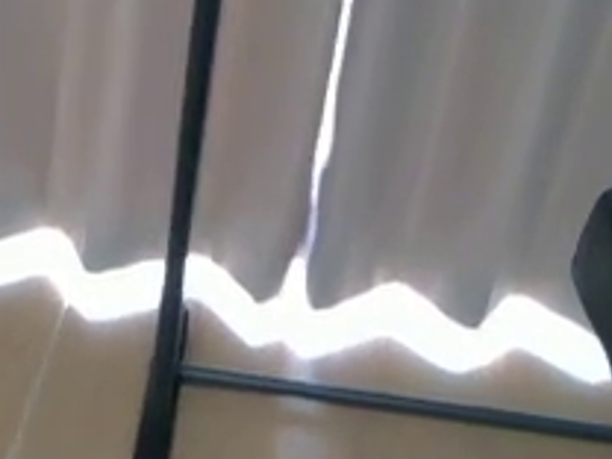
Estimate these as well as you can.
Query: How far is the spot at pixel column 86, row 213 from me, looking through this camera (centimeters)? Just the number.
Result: 119.9
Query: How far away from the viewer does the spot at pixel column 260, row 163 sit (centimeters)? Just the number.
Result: 116.1
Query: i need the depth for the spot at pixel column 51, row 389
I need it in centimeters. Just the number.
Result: 107.2
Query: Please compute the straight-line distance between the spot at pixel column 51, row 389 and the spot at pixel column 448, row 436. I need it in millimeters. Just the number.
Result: 454
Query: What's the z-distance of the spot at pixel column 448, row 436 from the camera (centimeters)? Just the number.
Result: 112.1
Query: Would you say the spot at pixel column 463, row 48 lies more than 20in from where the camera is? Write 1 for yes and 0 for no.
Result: 1
